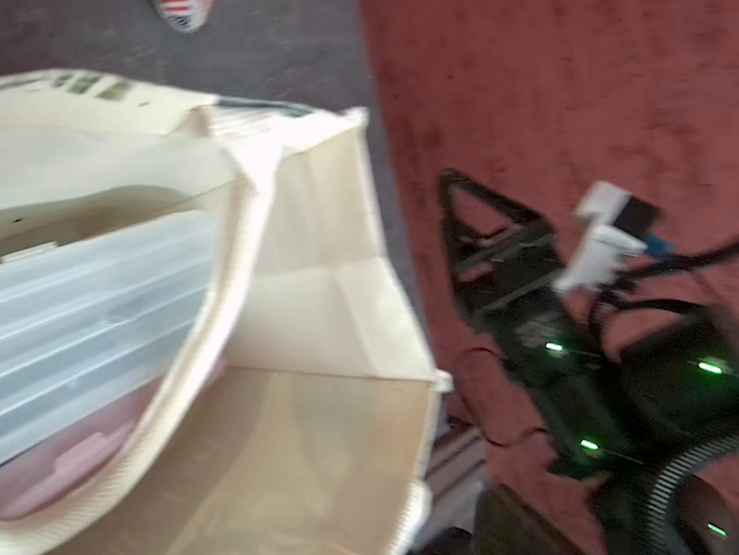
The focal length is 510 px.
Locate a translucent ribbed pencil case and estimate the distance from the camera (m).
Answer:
[36, 339], 0.203 m

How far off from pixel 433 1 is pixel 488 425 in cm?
57.2

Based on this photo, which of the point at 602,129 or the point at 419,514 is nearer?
the point at 419,514

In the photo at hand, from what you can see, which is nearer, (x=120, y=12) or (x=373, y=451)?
(x=373, y=451)

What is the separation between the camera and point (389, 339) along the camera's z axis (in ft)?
0.871

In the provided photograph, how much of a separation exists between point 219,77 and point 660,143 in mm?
487

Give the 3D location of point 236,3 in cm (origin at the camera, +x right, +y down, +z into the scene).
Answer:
(-14.8, -29.1, 54.3)

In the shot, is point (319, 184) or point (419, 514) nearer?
point (419, 514)

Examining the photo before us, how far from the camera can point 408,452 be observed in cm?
24.8

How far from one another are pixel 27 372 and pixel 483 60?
27.42 inches

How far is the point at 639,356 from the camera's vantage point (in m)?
0.386

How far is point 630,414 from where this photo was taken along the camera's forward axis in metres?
0.398

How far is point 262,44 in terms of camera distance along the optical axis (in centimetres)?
57.2

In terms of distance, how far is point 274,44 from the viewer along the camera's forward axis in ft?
1.930

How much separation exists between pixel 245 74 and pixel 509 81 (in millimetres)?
366

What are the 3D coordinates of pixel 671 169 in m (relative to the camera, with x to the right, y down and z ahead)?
(0.310, -0.114, 0.660)

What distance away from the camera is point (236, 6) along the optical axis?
21.35 inches

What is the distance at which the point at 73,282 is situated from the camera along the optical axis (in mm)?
217
